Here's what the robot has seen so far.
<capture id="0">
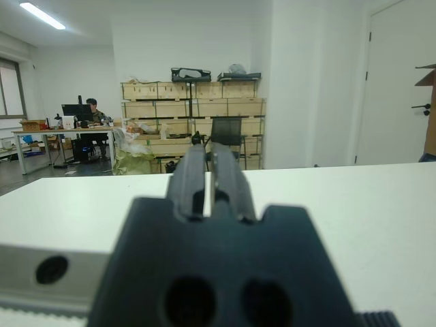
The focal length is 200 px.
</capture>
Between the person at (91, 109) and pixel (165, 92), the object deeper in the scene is the person at (91, 109).
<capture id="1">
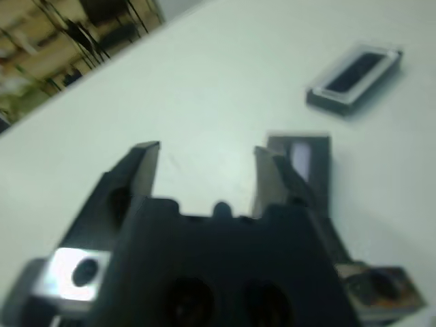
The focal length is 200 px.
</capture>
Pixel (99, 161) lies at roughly 0.3 m from the camera.
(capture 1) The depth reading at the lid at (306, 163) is 0.2 m.
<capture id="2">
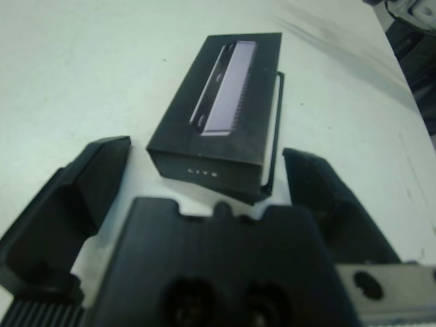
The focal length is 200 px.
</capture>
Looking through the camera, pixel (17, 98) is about 0.1 m away.
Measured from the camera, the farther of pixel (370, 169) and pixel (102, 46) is pixel (370, 169).
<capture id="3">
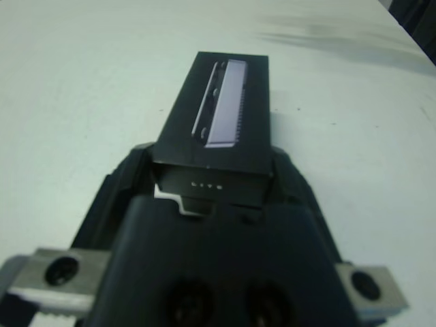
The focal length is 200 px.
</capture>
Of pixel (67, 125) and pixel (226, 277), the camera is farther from pixel (67, 125).
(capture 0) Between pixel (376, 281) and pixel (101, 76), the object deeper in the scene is pixel (101, 76).
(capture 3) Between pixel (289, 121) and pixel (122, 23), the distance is 0.3 m.
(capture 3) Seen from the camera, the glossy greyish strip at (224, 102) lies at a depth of 0.1 m.
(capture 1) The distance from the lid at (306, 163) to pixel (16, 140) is 0.5 m.
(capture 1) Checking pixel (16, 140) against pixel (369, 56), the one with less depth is pixel (369, 56).
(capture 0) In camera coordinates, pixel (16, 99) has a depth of 3.8 m.
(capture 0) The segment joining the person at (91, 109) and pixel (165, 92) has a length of 1.2 m.
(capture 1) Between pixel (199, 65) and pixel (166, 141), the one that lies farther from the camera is pixel (199, 65).
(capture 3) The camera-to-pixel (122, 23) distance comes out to 0.3 m.
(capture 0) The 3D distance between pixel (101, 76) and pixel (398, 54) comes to 4.0 m.
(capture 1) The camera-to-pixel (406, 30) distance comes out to 0.3 m.
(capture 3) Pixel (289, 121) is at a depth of 0.2 m.
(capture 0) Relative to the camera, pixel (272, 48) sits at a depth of 2.0 m.
